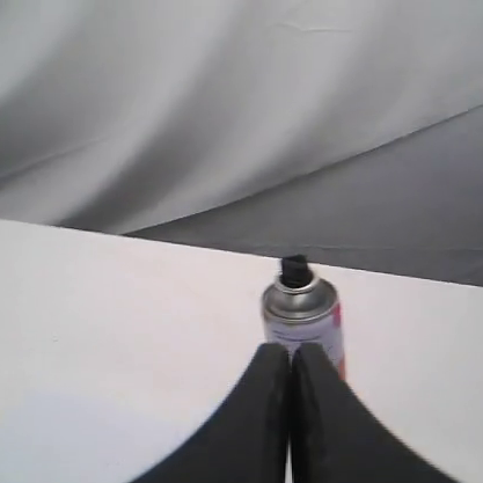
If the gripper moves 20cm in the direction it points, is it still short of the can, or not?
yes

Relative to where the hand is now, is the can left or right?
My answer: right.

